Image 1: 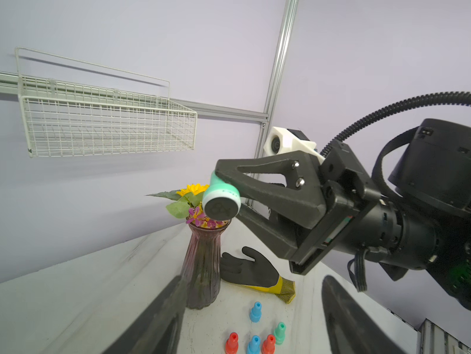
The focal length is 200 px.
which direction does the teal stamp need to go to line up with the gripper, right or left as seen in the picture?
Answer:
right
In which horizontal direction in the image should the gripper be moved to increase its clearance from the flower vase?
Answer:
right
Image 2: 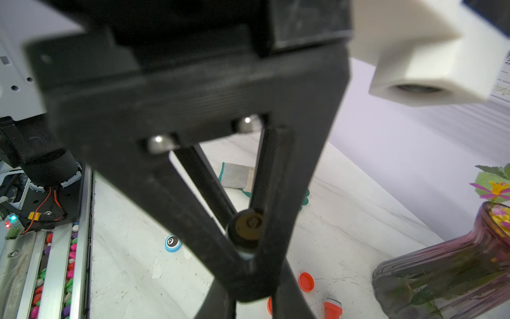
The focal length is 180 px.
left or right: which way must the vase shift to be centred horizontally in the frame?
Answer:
left
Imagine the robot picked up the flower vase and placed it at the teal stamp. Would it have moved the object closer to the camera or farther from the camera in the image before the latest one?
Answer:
closer
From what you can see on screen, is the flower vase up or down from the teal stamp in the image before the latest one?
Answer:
down
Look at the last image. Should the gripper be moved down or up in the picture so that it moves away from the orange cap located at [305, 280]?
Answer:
up
